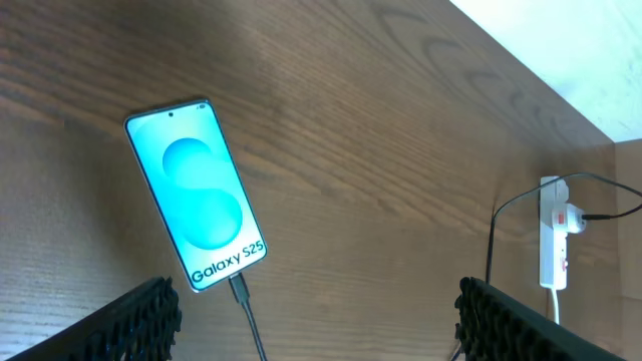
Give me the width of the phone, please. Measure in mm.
67 millimetres

